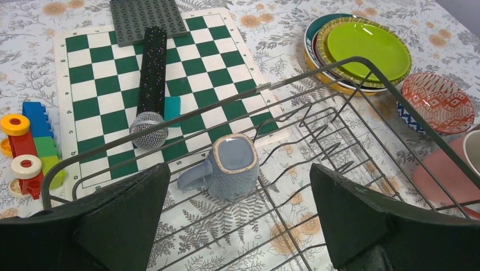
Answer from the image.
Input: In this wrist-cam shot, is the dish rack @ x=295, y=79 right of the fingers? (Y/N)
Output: Y
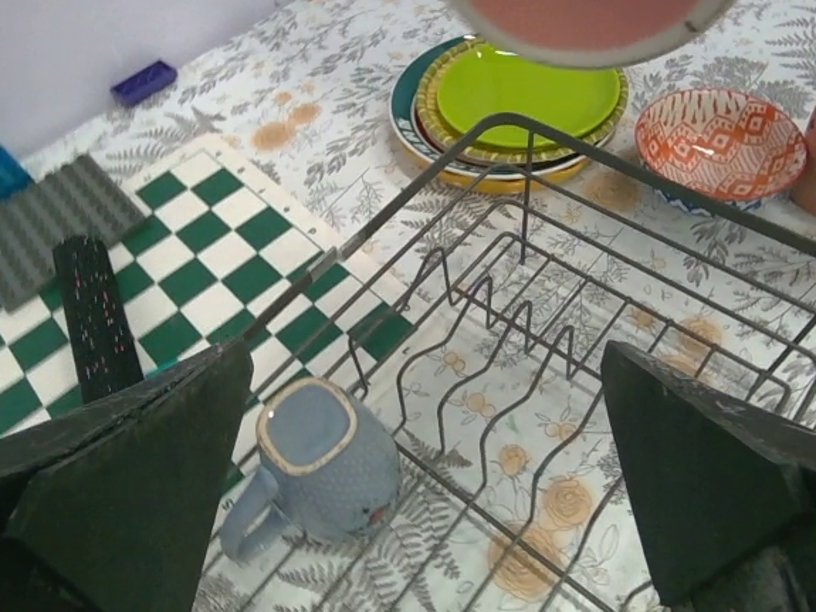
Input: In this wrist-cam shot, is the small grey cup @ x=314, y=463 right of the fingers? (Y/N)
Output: N
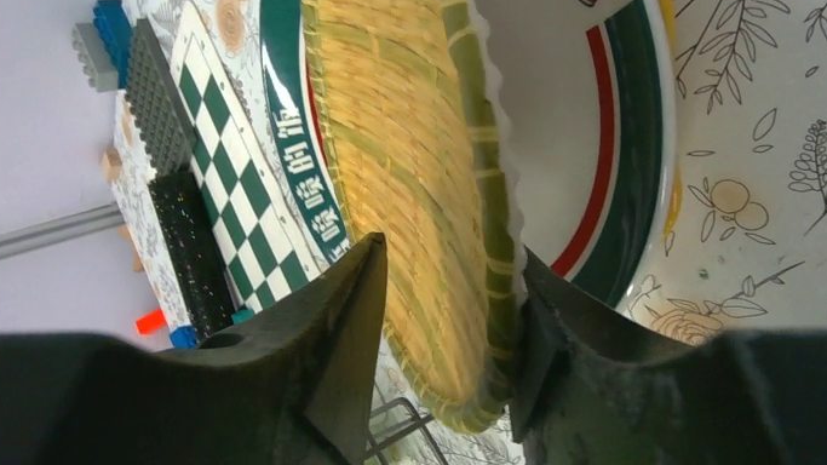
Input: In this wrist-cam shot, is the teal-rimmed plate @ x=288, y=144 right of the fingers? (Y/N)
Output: N
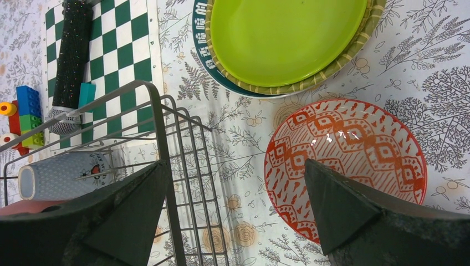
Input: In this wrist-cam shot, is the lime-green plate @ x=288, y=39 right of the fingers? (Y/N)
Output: Y
